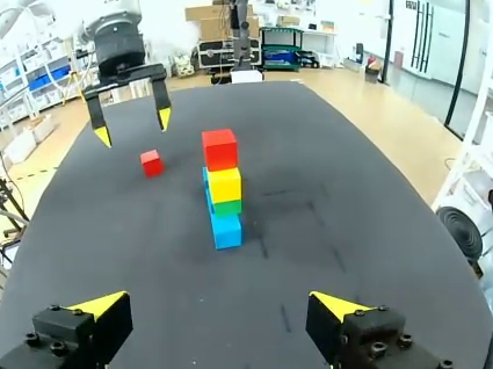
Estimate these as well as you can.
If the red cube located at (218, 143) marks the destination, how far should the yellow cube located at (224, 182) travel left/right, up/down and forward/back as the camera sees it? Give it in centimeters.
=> left by 0.5 centimeters / up by 3.5 centimeters / back by 1.4 centimeters
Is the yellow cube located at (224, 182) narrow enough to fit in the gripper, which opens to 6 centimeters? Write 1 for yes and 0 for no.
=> 1
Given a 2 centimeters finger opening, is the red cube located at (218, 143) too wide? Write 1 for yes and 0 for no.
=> 1
